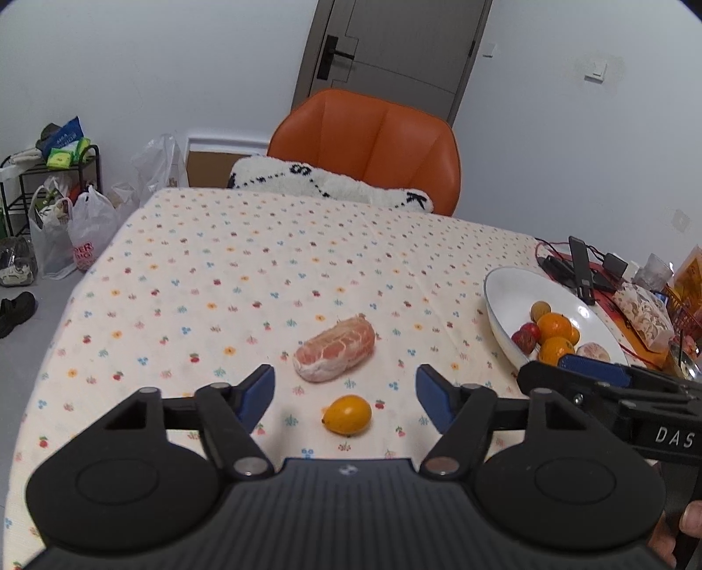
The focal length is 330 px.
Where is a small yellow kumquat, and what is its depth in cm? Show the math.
Pixel: (348, 415)
Edge pixels: (325, 409), (370, 421)
Apparent span = sqrt((370 - 325)**2 + (421 - 409)**2) = 47 px
True span ~ 2.8 cm
Depth = focal length * true span / apparent span = 330 * 2.8 / 47 = 19.7 cm
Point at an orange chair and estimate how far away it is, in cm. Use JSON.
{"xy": [373, 145], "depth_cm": 78.7}
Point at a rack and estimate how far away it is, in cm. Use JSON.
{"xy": [89, 158], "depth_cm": 114.0}
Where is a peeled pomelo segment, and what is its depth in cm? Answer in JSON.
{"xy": [336, 349], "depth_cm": 21.8}
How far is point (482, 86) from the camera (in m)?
1.358
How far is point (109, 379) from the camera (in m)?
0.169
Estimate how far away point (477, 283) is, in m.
0.391
